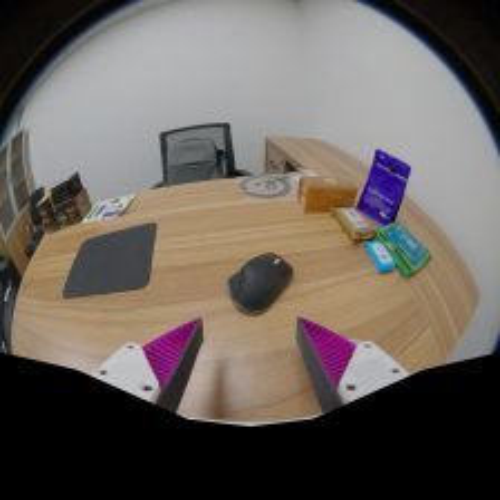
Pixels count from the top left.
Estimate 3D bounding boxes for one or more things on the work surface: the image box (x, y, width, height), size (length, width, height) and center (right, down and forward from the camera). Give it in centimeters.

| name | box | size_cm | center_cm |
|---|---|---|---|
| black computer mouse | [228, 252, 64, 60] | [10.7, 7.5, 4.7] | [2.1, 5.0, 29.9] |

